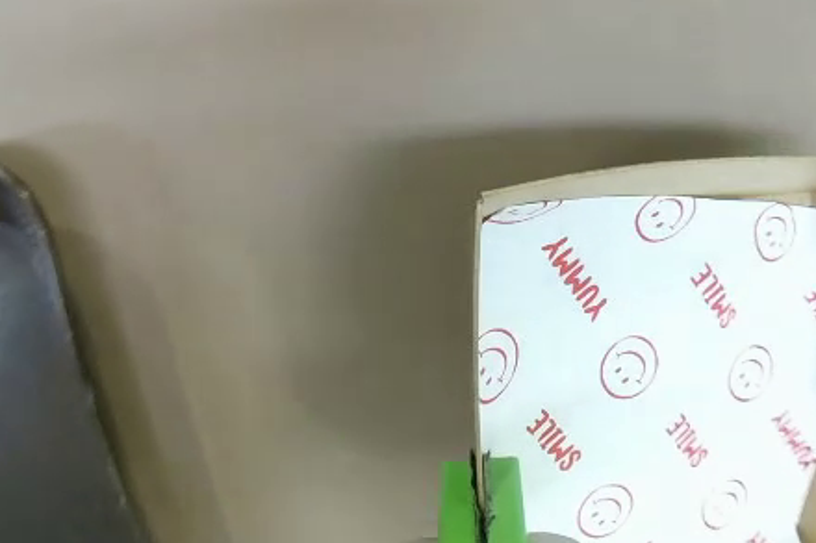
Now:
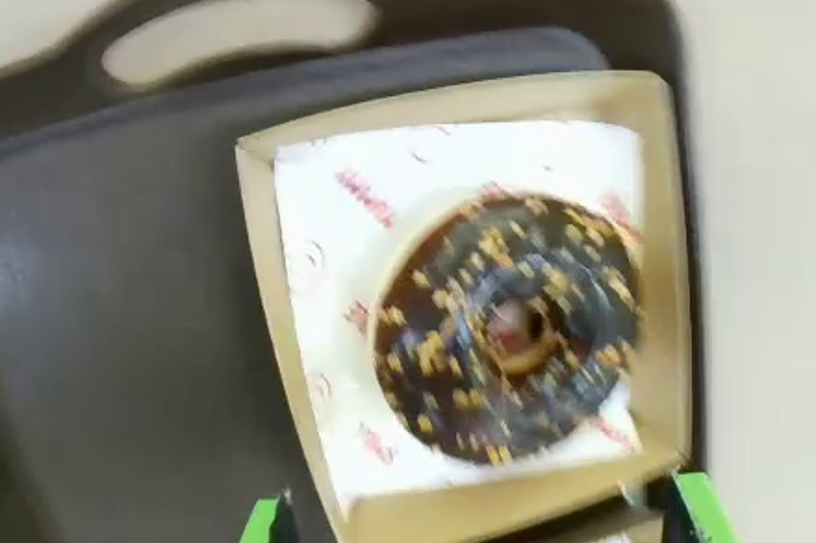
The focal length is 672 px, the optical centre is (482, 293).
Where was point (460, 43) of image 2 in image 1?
out of view
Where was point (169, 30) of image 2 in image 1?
out of view
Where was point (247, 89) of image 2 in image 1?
out of view
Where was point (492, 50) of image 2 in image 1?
out of view
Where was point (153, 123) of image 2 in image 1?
out of view
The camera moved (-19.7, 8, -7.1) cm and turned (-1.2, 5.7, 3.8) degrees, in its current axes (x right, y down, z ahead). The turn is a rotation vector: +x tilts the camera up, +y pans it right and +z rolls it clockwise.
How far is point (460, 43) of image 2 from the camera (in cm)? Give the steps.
In image 1: out of view, so can't triangulate
Depth ≈ 21.7 cm
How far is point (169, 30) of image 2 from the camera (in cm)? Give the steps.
In image 1: out of view, so can't triangulate
Depth ≈ 18.9 cm
